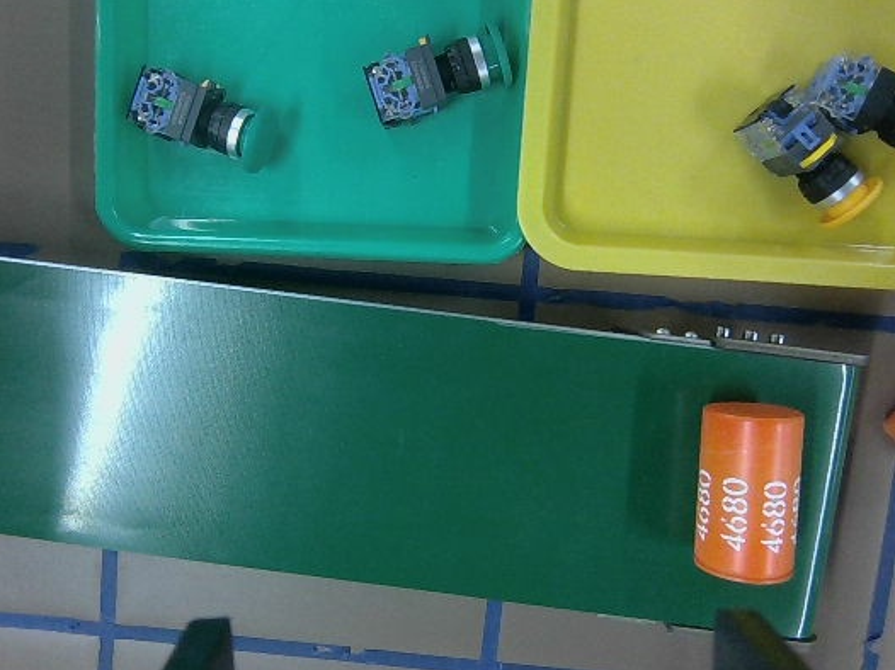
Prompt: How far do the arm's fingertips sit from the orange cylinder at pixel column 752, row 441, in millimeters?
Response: 273

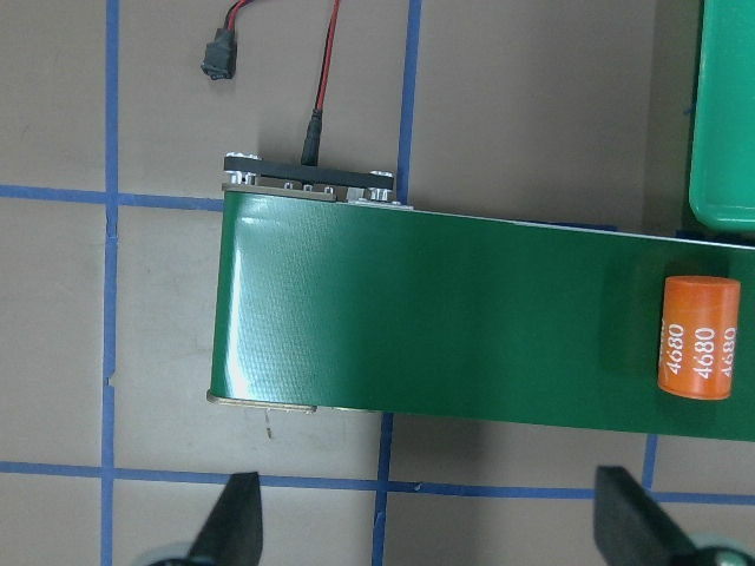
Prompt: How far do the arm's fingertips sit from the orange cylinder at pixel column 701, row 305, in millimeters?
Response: 302

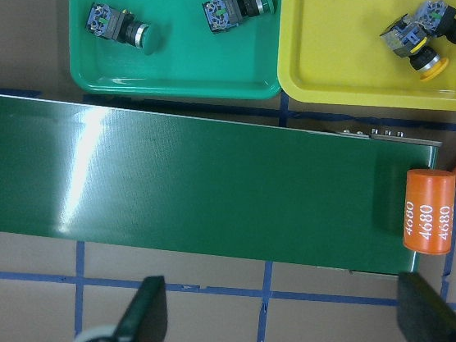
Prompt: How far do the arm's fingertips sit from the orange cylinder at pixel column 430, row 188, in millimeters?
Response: 285

